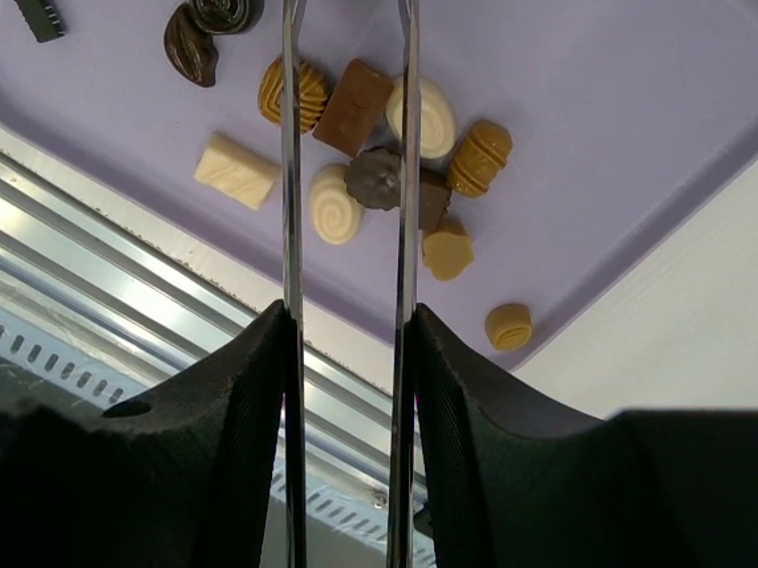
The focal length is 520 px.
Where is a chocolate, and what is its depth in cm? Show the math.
Location: (190, 49)
Endpoints: (172, 61), (208, 37)
Span in pixels = √((208 - 172)² + (61 - 37)²) = 43 px
Physical span ≈ 1.8 cm
Distance = focal length × physical span / span in pixels = 520 × 1.8 / 43 = 21.8 cm
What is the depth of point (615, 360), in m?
0.294
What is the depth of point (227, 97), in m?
0.229
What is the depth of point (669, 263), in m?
0.261
